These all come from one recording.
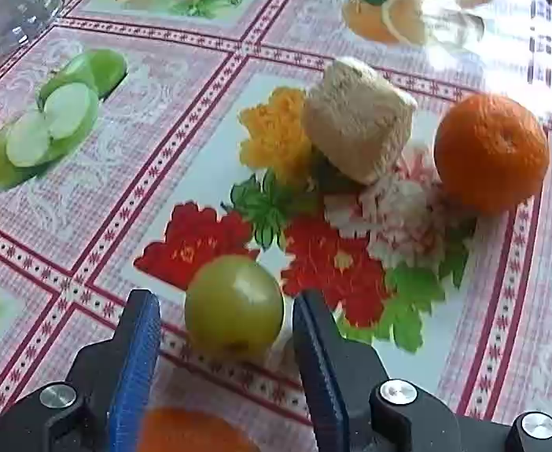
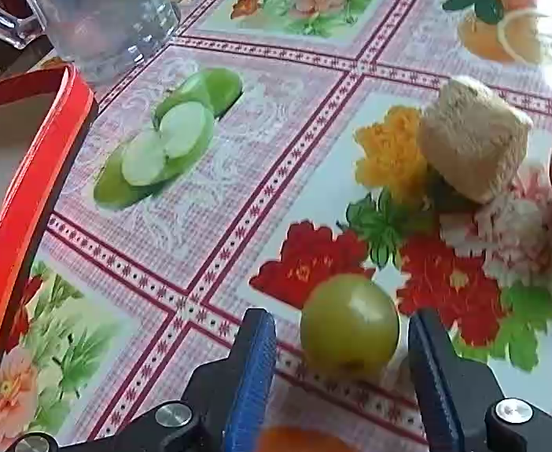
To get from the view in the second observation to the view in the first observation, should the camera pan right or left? Right.
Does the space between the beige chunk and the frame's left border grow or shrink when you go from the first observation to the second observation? Grow.
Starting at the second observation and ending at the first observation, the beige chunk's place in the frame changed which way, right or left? Left.
